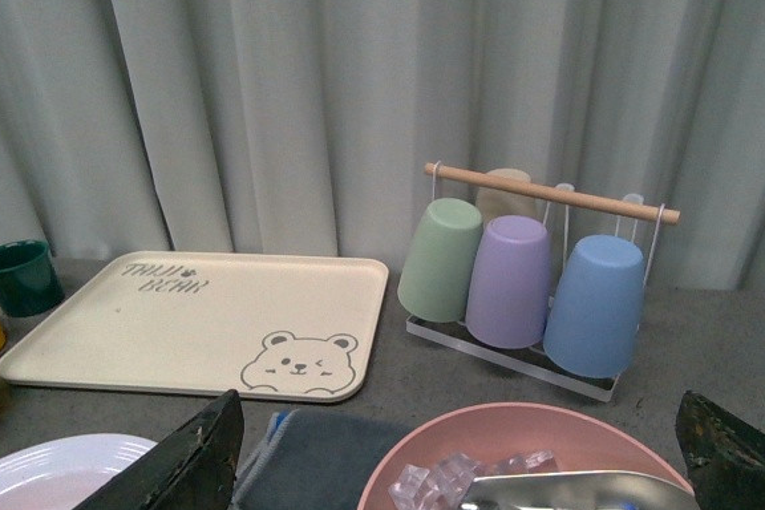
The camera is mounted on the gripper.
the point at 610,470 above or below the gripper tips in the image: Below.
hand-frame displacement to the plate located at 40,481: 0.288 m left, 0.261 m down, 0.194 m forward.
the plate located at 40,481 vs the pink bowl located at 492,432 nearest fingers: The pink bowl.
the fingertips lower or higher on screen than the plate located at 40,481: Higher.
